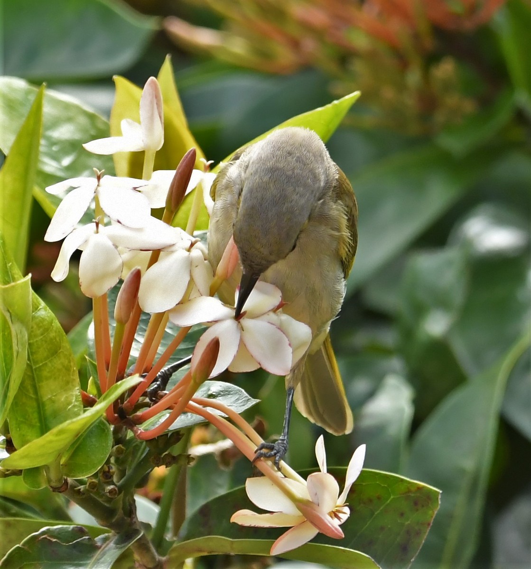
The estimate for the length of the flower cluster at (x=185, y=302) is 13.2 centimetres.
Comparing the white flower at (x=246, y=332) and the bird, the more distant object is the bird.
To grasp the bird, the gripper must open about 5.5 centimetres.
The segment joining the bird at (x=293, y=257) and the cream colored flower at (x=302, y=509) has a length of 13.7 centimetres.
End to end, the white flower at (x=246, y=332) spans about 4.1 centimetres.
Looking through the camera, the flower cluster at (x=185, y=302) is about 33.0 centimetres away.
